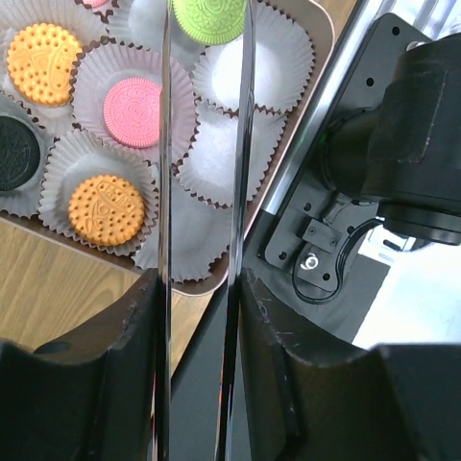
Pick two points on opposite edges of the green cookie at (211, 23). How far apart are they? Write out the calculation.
Actual span ≈ 3.4 cm
Edges: (178, 23), (243, 23)
Span in the image = 243 - 178 = 65 px
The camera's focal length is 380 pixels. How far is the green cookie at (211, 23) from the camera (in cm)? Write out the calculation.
Distance from the camera = focal length * actual span / span in the image = 380 * 3.4 / 65 = 19.9 cm
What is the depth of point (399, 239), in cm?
29.9
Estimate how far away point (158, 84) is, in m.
0.24
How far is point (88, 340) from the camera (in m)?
0.08
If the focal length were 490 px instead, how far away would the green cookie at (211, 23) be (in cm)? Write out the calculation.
Distance from the camera = focal length * actual span / span in the image = 490 * 3.4 / 65 = 25.6 cm
